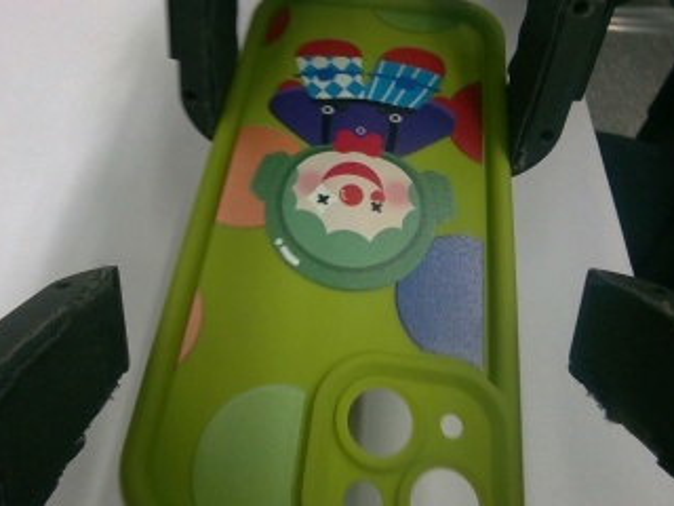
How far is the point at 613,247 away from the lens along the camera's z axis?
20.1 cm

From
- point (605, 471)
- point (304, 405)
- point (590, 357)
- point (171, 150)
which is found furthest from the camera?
point (171, 150)

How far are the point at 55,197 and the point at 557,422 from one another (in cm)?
21.9

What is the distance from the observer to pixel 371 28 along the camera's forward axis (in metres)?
0.126

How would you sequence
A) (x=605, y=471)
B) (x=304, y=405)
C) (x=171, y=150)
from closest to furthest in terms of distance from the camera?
(x=304, y=405) → (x=605, y=471) → (x=171, y=150)

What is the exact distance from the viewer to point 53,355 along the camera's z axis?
72 millimetres

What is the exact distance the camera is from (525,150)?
0.100 metres

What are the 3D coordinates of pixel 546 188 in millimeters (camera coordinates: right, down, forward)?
(94, -29, 212)

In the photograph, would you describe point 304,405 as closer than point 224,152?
Yes

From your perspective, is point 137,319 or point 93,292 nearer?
point 93,292

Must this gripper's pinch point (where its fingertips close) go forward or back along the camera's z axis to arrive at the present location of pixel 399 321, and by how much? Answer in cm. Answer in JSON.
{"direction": "back", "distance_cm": 2.7}

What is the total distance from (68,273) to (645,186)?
36.5 cm

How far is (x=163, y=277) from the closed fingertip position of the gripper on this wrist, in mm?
97

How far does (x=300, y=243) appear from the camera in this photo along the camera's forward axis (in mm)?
95

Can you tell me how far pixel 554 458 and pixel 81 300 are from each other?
15.8 cm

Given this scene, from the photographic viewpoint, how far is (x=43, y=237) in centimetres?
18.2

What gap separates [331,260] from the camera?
0.091m

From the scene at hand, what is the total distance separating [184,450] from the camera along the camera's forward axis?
0.248ft

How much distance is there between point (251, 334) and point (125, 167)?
0.498 feet

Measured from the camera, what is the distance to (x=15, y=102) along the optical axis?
213 millimetres

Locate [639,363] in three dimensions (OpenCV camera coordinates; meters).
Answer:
(0.056, 0.021, 0.088)

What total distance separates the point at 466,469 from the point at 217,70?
0.092 meters

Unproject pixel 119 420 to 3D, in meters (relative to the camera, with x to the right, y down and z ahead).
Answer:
(-0.076, 0.058, 0.154)

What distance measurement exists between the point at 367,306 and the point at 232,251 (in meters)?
0.036

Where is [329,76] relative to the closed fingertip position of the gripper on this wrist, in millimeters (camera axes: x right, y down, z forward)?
(-4, -52, 1)

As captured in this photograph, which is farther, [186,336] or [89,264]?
[89,264]

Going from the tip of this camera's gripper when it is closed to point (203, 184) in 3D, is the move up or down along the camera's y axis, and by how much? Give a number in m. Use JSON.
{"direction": "up", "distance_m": 0.024}
